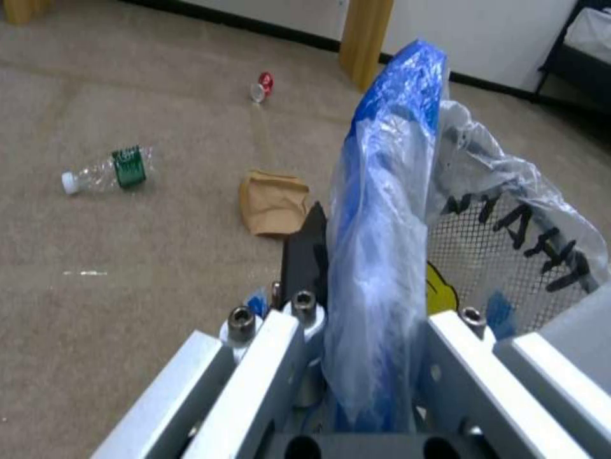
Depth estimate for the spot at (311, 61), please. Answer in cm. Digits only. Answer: 157.6
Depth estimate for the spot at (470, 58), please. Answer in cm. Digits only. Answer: 205.7
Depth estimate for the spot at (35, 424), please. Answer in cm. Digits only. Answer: 37.7
